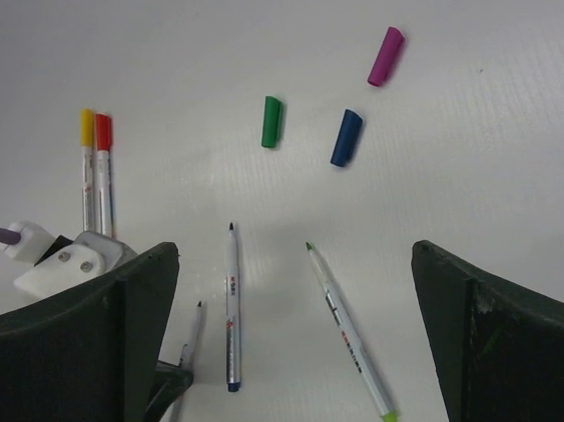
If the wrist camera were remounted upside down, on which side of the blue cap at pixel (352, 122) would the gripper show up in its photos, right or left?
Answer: right
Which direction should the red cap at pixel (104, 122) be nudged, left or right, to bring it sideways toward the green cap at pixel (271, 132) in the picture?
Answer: right
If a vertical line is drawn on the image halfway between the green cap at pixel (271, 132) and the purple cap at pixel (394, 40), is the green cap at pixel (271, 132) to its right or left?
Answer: left
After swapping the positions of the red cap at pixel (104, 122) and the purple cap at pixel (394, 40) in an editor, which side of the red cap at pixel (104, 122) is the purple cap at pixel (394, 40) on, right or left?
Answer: left
